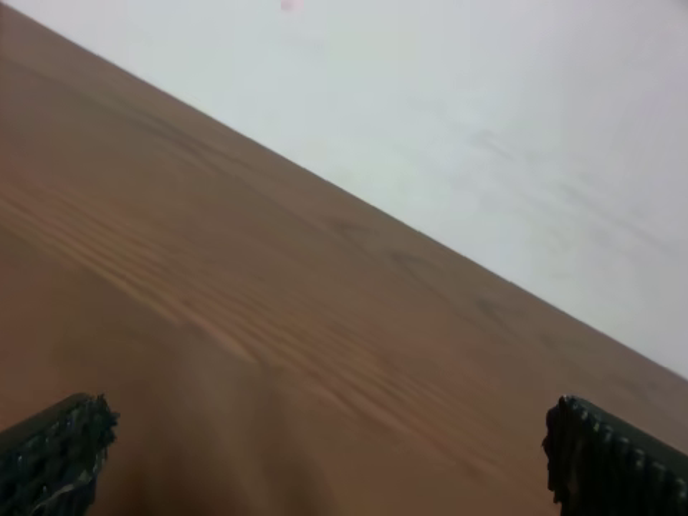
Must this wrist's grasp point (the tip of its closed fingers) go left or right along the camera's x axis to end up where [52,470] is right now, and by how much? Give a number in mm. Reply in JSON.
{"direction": "left", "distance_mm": 48}

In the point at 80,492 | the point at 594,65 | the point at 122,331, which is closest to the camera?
the point at 80,492

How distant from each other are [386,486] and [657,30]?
51.9 cm

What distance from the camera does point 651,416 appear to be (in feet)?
1.735

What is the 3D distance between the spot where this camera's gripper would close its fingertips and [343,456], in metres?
0.217

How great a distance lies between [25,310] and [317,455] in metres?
0.193

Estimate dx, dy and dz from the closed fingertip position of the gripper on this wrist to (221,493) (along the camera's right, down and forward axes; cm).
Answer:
(-5.9, 8.8, 14.2)

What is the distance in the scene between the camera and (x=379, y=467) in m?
0.298

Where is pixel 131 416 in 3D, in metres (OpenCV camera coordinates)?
(-0.114, 0.085, 0.245)

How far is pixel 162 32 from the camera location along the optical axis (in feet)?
1.833

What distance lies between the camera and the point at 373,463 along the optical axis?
0.980 ft

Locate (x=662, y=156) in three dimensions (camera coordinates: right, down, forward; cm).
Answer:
(36.4, -11.6, 53.9)

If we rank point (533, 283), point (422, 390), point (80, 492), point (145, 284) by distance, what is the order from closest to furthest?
point (80, 492) → point (145, 284) → point (422, 390) → point (533, 283)

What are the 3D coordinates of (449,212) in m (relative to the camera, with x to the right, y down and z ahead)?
(0.135, -0.058, 0.607)

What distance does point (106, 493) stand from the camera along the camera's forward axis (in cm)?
21.2

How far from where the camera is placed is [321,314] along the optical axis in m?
0.392

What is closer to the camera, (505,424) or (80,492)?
(80,492)

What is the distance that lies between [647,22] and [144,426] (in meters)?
0.587

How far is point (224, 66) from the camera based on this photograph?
1.858ft

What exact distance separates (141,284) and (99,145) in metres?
0.186

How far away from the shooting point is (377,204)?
0.617 m

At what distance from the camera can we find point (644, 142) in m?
0.535

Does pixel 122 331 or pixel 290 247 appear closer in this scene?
pixel 122 331

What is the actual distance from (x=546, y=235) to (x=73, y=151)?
0.540 m

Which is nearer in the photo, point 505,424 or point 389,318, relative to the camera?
point 505,424

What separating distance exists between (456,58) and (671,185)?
11.55 inches

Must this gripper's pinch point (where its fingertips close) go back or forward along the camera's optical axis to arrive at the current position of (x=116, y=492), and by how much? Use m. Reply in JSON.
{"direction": "forward", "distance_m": 0.119}
